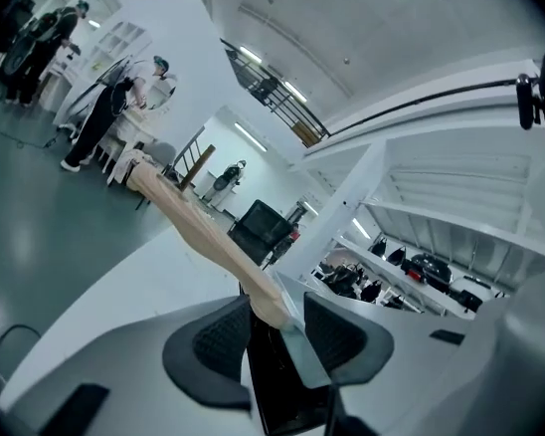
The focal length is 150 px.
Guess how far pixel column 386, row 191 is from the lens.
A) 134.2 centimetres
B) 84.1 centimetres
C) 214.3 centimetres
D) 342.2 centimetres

C)

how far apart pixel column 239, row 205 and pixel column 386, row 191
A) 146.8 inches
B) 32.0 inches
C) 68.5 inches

A)

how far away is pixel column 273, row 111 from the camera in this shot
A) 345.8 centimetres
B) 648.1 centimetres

A)

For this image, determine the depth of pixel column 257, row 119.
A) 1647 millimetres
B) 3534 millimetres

B)

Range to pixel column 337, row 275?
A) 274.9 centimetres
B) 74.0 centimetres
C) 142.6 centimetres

C)

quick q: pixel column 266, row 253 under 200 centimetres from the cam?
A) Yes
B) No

A)

